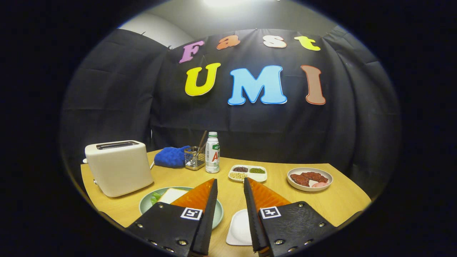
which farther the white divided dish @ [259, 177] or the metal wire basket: the metal wire basket
